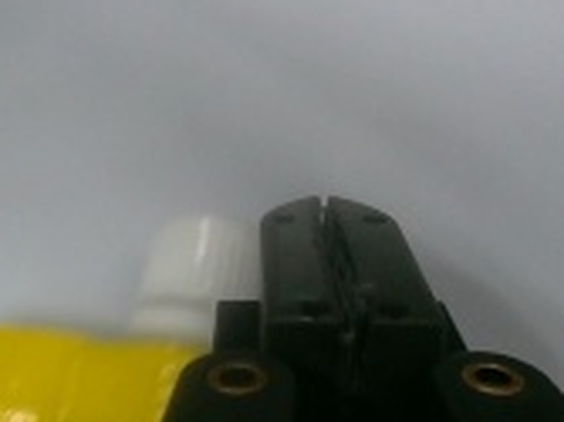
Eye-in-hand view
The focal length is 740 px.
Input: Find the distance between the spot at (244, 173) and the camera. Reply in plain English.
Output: From the viewpoint of this photo, the spot at (244, 173) is 14.4 cm away.
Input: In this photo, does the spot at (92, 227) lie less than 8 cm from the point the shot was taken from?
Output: No.
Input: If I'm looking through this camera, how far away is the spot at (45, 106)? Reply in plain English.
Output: Relative to the camera, the spot at (45, 106) sits at a depth of 15.3 cm.
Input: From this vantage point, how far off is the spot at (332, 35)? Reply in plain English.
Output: Along the camera's viewing axis, the spot at (332, 35) is 15.9 cm out.
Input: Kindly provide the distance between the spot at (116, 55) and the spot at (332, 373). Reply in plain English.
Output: A string stretched from the spot at (116, 55) to the spot at (332, 373) would measure 10.4 cm.
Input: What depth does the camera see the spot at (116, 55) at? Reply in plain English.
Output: Measured from the camera, the spot at (116, 55) is 15.9 cm away.
